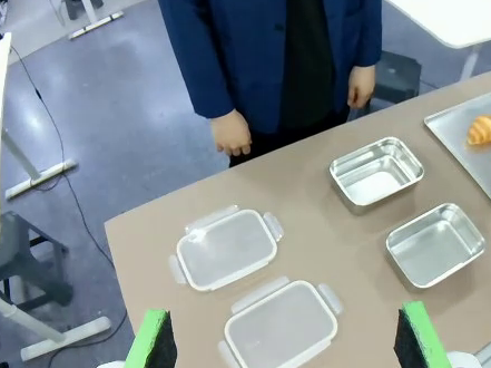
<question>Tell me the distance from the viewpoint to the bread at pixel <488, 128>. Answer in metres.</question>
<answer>0.899 metres</answer>
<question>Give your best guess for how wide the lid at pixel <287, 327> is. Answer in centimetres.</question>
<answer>19.4 centimetres</answer>
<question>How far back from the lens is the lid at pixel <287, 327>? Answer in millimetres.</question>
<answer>712 millimetres</answer>
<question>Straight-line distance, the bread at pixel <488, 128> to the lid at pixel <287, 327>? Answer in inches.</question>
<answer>26.3 inches</answer>
